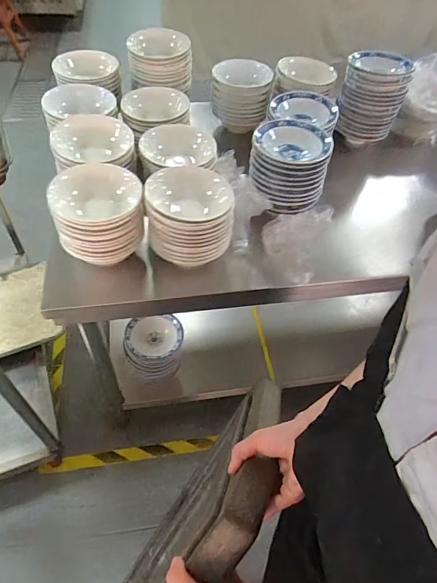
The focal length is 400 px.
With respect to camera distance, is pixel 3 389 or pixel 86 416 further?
pixel 86 416

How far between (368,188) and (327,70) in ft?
1.295

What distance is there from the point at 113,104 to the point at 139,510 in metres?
1.225

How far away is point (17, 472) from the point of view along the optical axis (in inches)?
48.27

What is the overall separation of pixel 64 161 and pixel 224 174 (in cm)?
34.3

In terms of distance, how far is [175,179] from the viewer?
0.801 meters

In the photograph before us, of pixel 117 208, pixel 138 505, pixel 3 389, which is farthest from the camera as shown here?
pixel 138 505

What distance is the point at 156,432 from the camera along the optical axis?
1.469 meters

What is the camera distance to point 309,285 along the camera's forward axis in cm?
88.1

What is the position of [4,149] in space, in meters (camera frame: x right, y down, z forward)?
(-0.567, -0.376, 1.061)

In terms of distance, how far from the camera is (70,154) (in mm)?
833

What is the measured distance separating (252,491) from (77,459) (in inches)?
43.95

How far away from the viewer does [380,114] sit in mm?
1184

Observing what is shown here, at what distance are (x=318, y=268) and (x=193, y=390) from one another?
0.689m

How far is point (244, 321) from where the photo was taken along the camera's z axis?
144.0 cm

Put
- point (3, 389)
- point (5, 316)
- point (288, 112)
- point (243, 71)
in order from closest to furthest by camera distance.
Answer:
point (3, 389), point (288, 112), point (243, 71), point (5, 316)

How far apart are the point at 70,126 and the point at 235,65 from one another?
1.806 ft

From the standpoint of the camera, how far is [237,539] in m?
0.447

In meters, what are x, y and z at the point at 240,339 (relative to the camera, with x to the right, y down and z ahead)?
(0.082, 0.180, 1.504)

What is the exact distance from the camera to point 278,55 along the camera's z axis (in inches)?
89.82

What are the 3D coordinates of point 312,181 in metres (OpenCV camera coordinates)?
(0.211, -0.247, 0.901)

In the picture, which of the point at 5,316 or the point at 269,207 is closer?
the point at 269,207

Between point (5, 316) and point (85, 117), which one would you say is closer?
point (85, 117)
